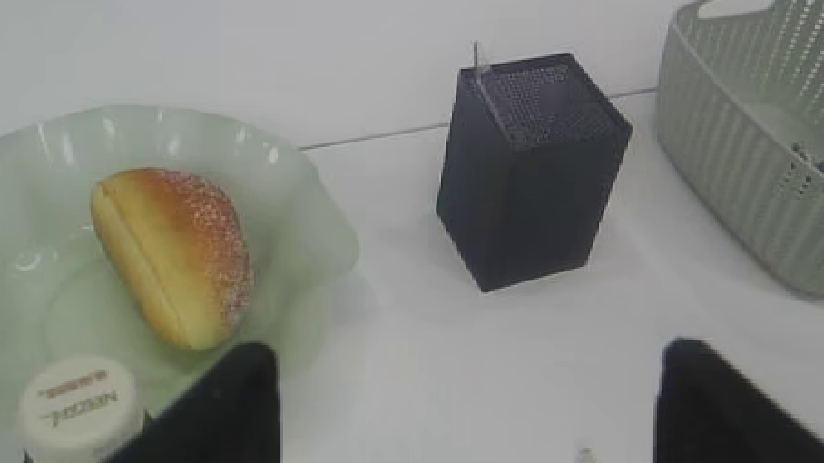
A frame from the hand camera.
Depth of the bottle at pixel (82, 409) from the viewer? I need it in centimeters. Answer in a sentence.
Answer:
Relative to the camera, the bottle at pixel (82, 409) sits at a depth of 25cm.
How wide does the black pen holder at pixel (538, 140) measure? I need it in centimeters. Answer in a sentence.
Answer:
The black pen holder at pixel (538, 140) measures 9cm across.
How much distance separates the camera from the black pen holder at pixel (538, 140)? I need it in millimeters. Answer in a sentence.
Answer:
The black pen holder at pixel (538, 140) sits 447mm from the camera.
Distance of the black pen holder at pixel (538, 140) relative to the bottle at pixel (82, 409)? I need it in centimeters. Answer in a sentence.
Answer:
The Euclidean distance from the bottle at pixel (82, 409) to the black pen holder at pixel (538, 140) measures 26cm.
